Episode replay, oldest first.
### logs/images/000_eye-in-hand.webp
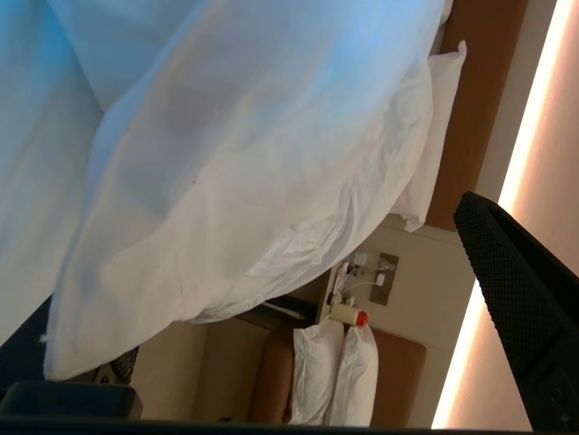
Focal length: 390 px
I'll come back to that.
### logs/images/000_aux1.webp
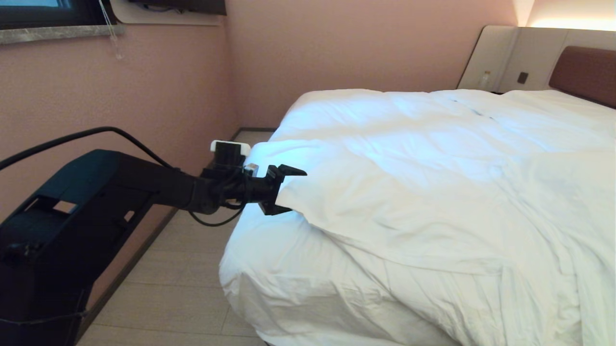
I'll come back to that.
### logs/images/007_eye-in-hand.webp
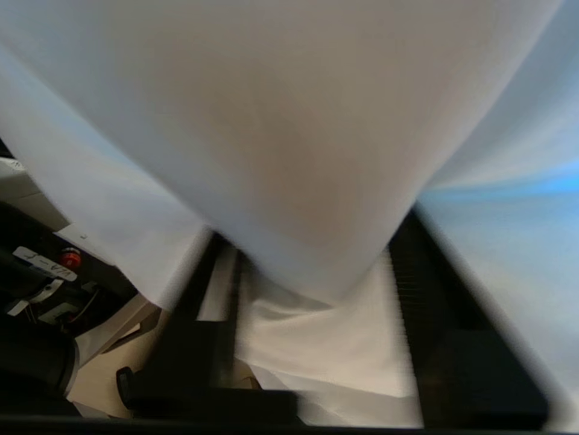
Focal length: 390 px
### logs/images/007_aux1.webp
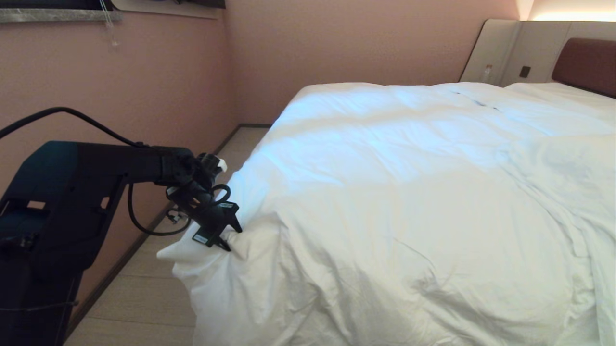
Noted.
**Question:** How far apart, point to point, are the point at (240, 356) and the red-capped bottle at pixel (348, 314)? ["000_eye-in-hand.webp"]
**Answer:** around 1.6 feet

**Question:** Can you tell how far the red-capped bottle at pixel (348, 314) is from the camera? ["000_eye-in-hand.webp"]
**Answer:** around 5.4 feet

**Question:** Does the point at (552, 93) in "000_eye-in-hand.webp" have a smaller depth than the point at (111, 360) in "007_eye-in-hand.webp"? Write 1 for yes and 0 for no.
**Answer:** 0

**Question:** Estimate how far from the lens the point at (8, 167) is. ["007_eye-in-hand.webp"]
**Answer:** around 1.3 feet

